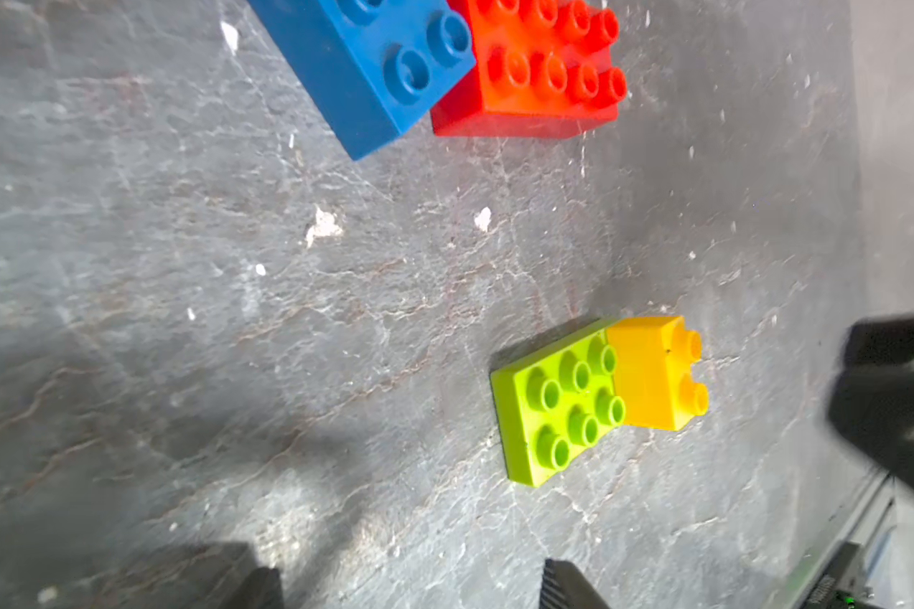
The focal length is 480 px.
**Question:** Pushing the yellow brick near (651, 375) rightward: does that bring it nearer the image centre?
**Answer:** No

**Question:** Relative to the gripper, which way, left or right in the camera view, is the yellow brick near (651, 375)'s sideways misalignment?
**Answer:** Right

